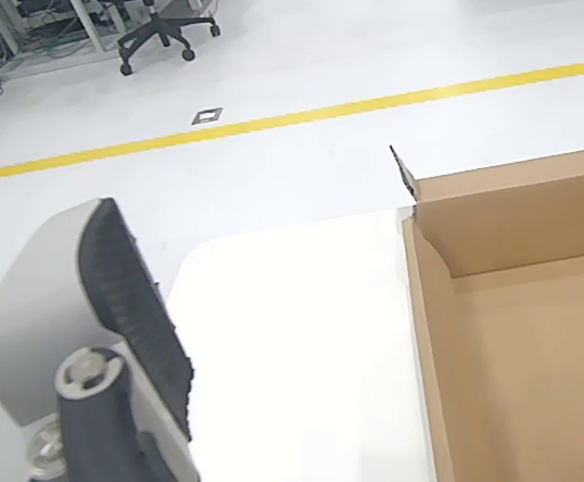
estimated depth of the point at (583, 56) - 6.2 ft
distance camera to the point at (483, 58) - 6.8 ft
the point at (469, 78) camera range - 6.5 ft
farther one between the point at (509, 250) and the point at (119, 113) - The point at (119, 113)
measured depth of the point at (208, 411) - 1.3 ft
measured depth of the point at (319, 354) - 1.3 ft
